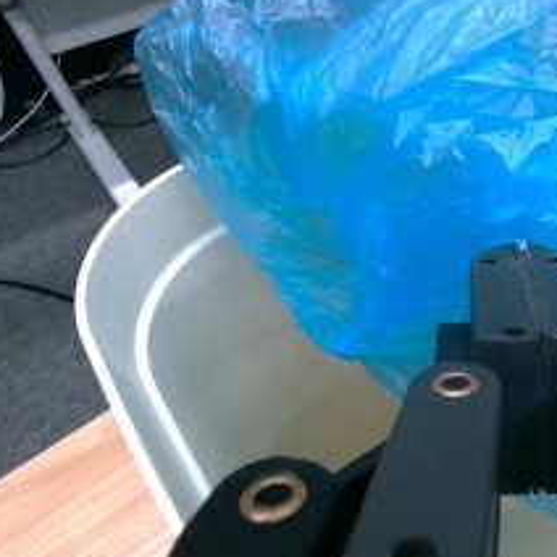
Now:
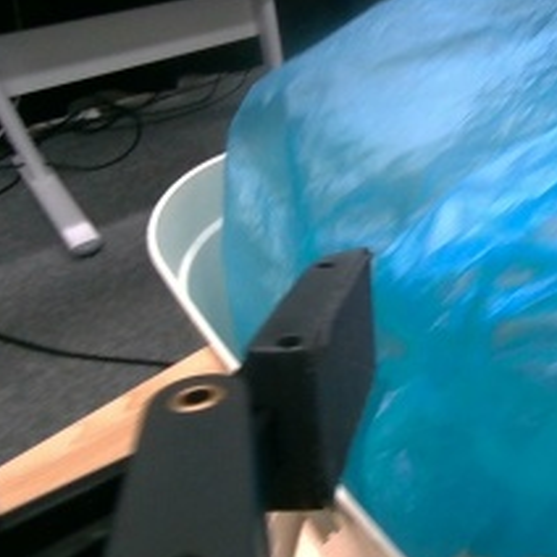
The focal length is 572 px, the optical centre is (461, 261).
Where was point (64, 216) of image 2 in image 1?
[111, 174]
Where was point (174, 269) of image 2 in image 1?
[122, 325]
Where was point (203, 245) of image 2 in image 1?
[172, 277]
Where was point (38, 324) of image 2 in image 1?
hidden
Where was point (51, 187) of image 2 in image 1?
[97, 146]
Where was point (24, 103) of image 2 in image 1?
[66, 61]
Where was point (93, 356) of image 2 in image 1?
hidden
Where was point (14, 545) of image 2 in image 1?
on the gripper
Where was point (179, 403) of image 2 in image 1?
on the gripper
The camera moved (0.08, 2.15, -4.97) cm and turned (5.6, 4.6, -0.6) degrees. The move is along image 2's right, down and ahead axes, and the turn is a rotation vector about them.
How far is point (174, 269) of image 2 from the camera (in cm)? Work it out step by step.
Match in image 1: (122, 325)
Lens distortion: small
Corrected for the turn = (122, 325) rotated by (-5.6, -4.6, 0.6) degrees = (49, 383)
Shift in x = 49 − 174 = -125 px
Pixels from centre = 49 − 461 = -412 px
Depth = (focal length × move right − pixels from centre × move ahead) ÷ shift = (572 × 0.08 − (-412) × (-4.97)) ÷ (-125) = (45.76 − 2047.64) ÷ (-125) = -2001.88 ÷ (-125) = 16.0 cm
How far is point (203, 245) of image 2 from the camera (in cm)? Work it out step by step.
Match in image 1: (172, 277)
Lens distortion: small
Corrected for the turn = (172, 277) rotated by (-5.6, -4.6, 0.6) degrees = (109, 332)
Shift in x = 109 − 203 = -94 px
Pixels from centre = 109 − 461 = -352 px
Depth = (focal length × move right − pixels from centre × move ahead) ÷ shift = (572 × 0.08 − (-352) × (-4.97)) ÷ (-94) = (45.76 − 1749.44) ÷ (-94) = -1703.68 ÷ (-94) = 18.1 cm
